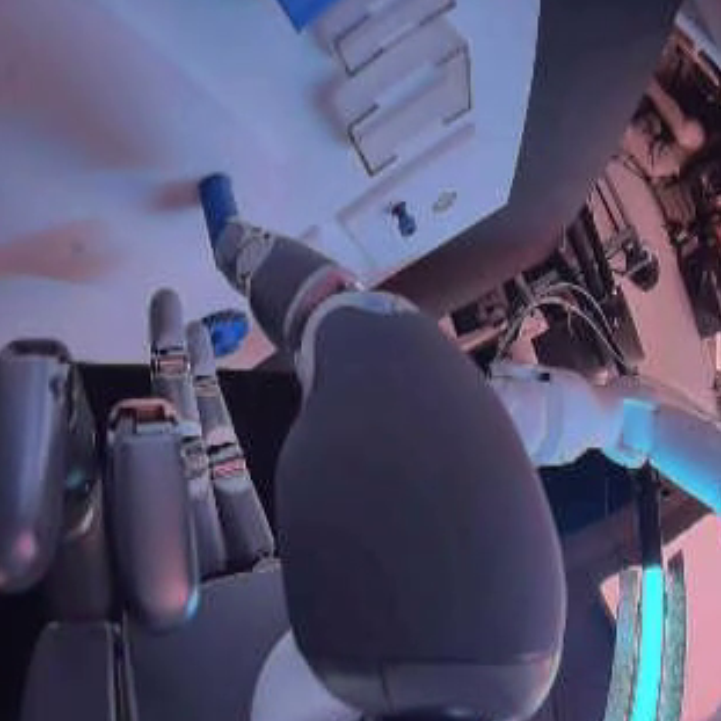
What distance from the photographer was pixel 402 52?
4.53 inches

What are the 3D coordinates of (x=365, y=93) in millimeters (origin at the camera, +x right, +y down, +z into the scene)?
(7, -98, 126)

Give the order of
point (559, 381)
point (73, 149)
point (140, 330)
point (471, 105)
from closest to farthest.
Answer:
point (73, 149)
point (471, 105)
point (140, 330)
point (559, 381)

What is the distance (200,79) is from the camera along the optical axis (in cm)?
9.4

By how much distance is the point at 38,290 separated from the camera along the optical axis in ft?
0.367

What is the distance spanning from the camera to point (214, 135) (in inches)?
4.66

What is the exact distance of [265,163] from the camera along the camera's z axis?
149mm

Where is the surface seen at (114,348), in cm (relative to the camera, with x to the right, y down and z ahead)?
(-20.7, -1.1, 20.8)

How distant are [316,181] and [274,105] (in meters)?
0.060

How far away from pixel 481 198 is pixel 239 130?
9.79 inches

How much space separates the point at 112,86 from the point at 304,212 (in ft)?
0.450

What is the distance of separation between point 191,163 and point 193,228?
0.042 m

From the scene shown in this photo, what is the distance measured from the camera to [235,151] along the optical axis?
0.133 metres

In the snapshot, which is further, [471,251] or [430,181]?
[471,251]

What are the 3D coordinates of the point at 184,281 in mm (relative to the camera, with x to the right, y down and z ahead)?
(-123, -47, 193)

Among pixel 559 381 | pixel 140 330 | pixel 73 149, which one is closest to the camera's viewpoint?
pixel 73 149

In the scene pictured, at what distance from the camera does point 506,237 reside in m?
0.438

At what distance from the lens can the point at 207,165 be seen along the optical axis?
12.9 centimetres

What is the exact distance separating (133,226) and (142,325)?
103 mm

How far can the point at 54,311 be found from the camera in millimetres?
132

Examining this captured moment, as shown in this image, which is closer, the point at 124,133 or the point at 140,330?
the point at 124,133

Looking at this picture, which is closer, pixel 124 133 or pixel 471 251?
pixel 124 133

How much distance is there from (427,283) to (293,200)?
0.308 meters
